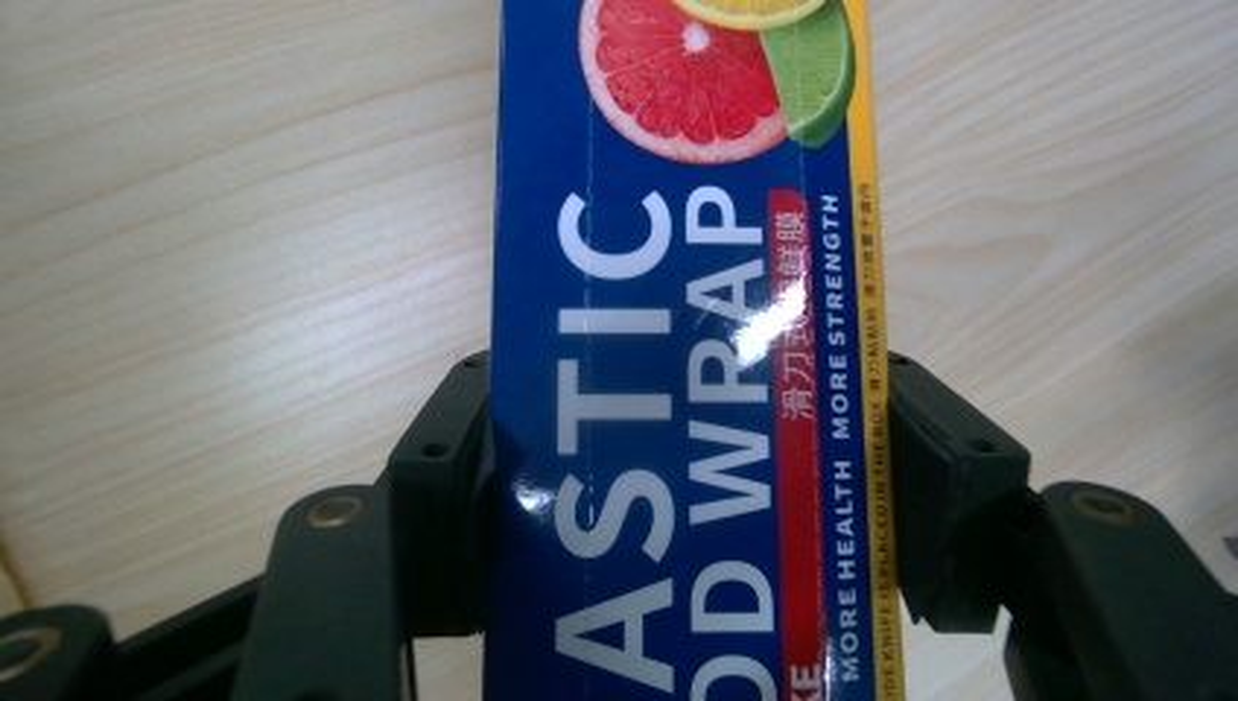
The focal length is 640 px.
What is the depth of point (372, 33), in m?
0.193
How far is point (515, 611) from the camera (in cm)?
8.0
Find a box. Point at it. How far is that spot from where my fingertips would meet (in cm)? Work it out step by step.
Where the fingertips would meet: pixel (673, 393), depth ≈ 11.4 cm
Box: pixel (693, 576), depth ≈ 8.1 cm
Ahead = object depth − fingertip depth = 8.1 − 11.4 = -3.3 cm
Right of the fingertips ≈ 0.0 cm
Down from the fingertips ≈ 2.1 cm
Straight-line distance = √(ahead² + right² + down²) = √((-3.3)² + 0.0² + 2.1²) = 3.9 cm
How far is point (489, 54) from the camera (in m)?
0.201
